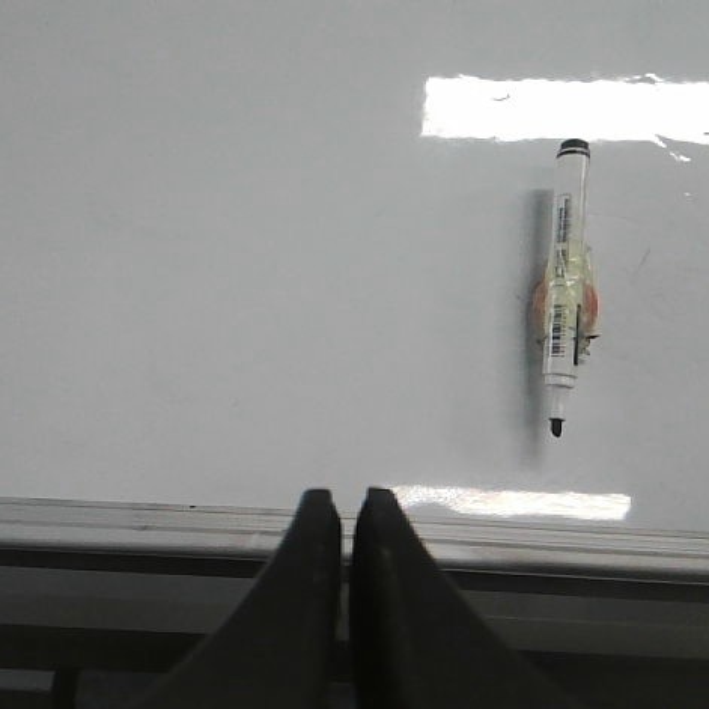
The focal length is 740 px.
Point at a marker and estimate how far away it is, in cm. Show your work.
Position in the image: (568, 304)
Edge pixels: (558, 153), (570, 390)
Span in pixels = √((570 − 558)² + (390 − 153)²) = 237 px
Physical span ≈ 11.1 cm
Distance = focal length × physical span ÷ span in pixels = 740 × 11.1 ÷ 237 = 34.7 cm
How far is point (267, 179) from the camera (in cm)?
36.1
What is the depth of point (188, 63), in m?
0.377
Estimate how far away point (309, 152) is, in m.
0.366
